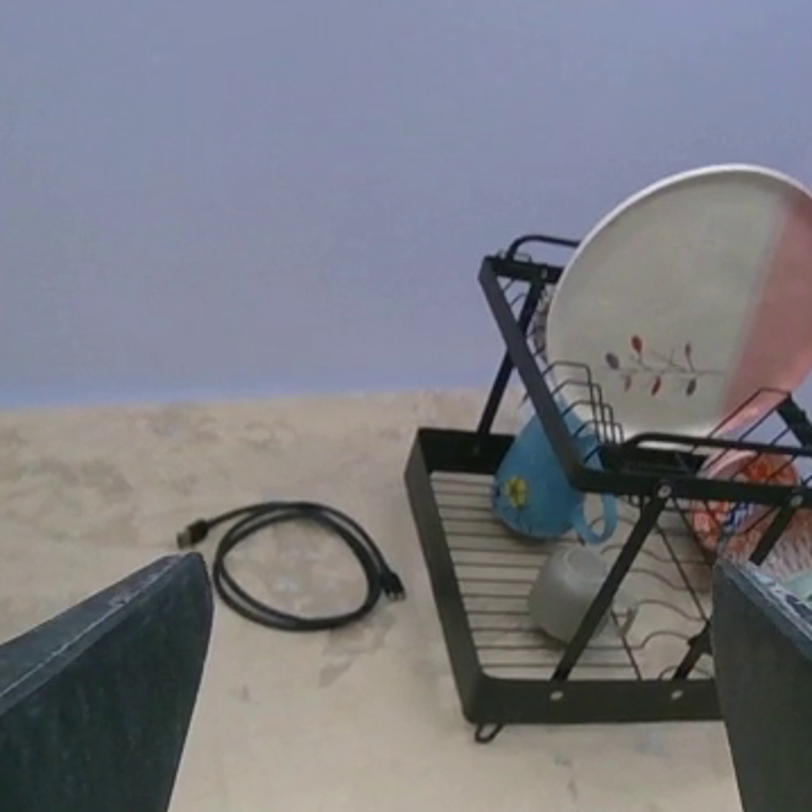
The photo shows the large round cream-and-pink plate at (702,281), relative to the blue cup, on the right.
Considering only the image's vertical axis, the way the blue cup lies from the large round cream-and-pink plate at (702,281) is down.
